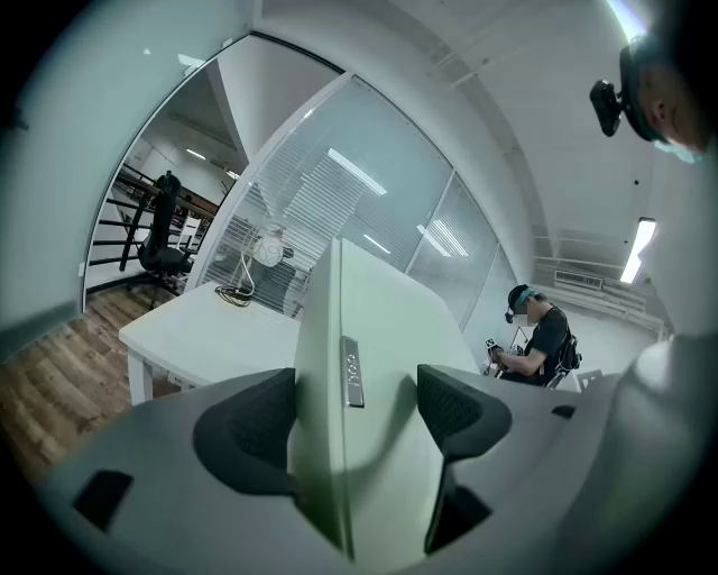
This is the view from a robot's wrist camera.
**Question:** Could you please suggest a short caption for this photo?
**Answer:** Gripper view in a bright office

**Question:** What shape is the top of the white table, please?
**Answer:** The tabletop looks rectangular, though the wide lens distorts it.

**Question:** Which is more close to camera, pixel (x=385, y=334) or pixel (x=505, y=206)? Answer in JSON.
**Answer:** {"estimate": "pixel (x=385, y=334)"}

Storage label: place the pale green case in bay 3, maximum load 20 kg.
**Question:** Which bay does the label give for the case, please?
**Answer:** Bay 3

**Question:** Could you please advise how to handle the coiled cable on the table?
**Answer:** Lift it gently, without tugging

